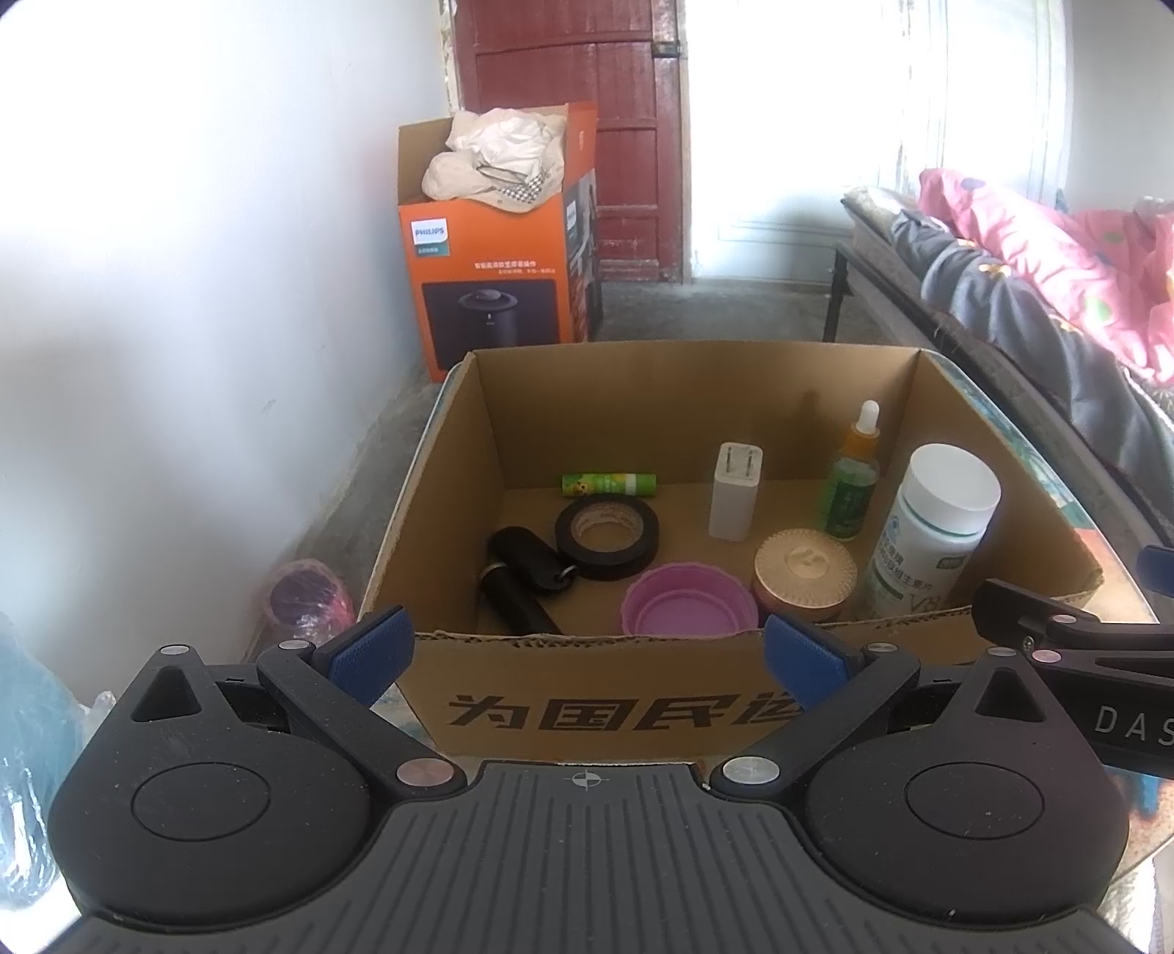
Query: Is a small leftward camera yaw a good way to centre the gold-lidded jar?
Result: no
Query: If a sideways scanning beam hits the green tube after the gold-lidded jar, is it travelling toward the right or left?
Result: left
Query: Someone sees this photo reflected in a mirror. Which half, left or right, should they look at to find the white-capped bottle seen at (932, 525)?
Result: left
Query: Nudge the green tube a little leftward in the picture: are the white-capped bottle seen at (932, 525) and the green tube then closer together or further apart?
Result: further apart
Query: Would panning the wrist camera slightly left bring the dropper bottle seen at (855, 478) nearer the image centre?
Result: no
